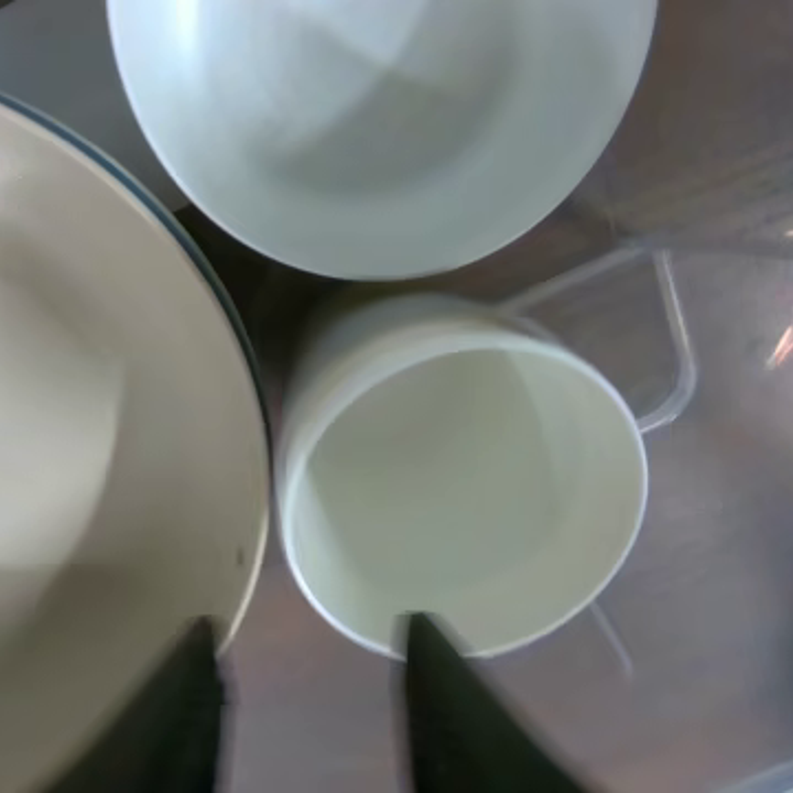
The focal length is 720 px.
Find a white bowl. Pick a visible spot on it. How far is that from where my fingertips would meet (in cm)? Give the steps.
Where the fingertips would meet: pixel (313, 651), depth ≈ 9.5 cm
White bowl: pixel (377, 131), depth ≈ 20.9 cm
Forward = object depth - fingertip depth = 20.9 - 9.5 = 11.4 cm
Right of the fingertips ≈ 1.8 cm
Down from the fingertips ≈ -11.2 cm
Straight-line distance = √(forward² + right² + down²) = √(11.4² + 1.8² + (-11.2)²) = 16.1 cm
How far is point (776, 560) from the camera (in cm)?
30.4
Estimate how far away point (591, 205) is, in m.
0.244
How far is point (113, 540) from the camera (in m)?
0.234
